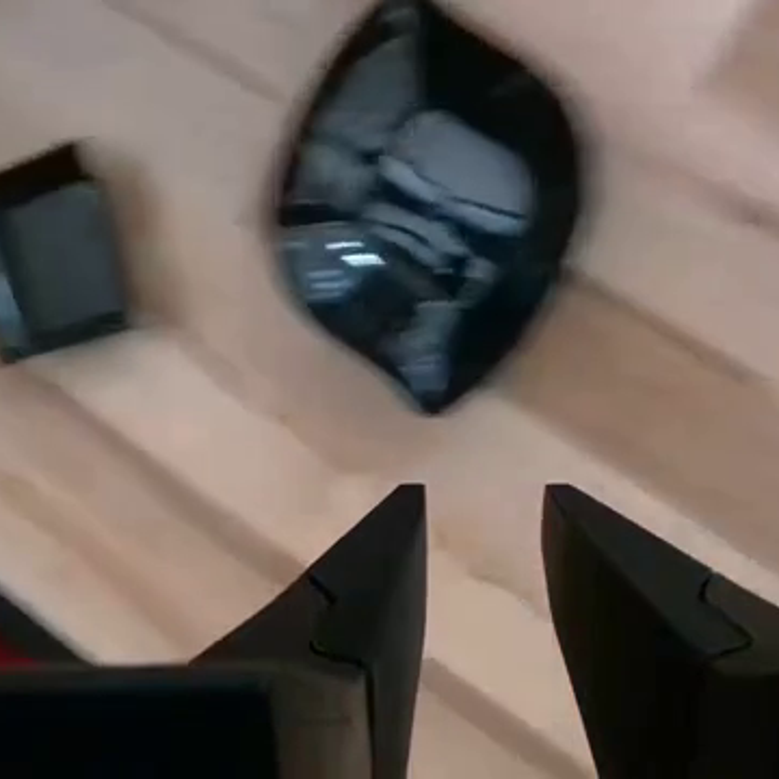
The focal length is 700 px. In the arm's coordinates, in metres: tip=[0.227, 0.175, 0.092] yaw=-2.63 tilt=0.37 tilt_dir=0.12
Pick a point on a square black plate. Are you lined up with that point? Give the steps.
Square black plate: at (35, 219)
Spot straight below the gripper: (584, 378)
Offset right in the image ≈ -0.181 m
Offset up in the image ≈ 0.047 m
Image right, in the arm's axes = (cos(yaw), sin(yaw)) = (cos(-2.63), sin(-2.63)) = (-0.872, -0.490)
Image up, in the arm's axes = (-sin(yaw), cos(yaw)) = (0.490, -0.872)
Move = offset right × image right + offset up × image up = -0.181 × (-0.872, -0.490) + 0.047 × (0.490, -0.872) = (0.181, 0.048) m
Goal = tip + move = (0.227, 0.175) + (0.181, 0.048) = (0.408, 0.223) m
Length of the move = √(0.181² + 0.048²) = 0.187 m
Lined up (within 0.02 m)? 0.187 ≥ 0.02, so no
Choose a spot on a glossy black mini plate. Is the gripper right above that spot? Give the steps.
Glossy black mini plate: at (429, 176)
Spot straight below the gripper: (584, 378)
Offset right in the image ≈ -0.039 m
Offset up in the image ≈ 0.056 m
Image right, in the arm's axes = (cos(yaw), sin(yaw)) = (cos(-2.63), sin(-2.63)) = (-0.872, -0.490)
Image up, in the arm's axes = (-sin(yaw), cos(yaw)) = (0.490, -0.872)
Move = offset right × image right + offset up × image up = -0.039 × (-0.872, -0.490) + 0.056 × (0.490, -0.872) = (0.061, -0.030) m
Goal = tip + move = (0.227, 0.175) + (0.061, -0.030) = (0.288, 0.145) m
Length of the move = √(0.061² + (-0.030)²) = 0.068 m
Lined up (within 0.02 m)? 0.068 ≥ 0.02, so no
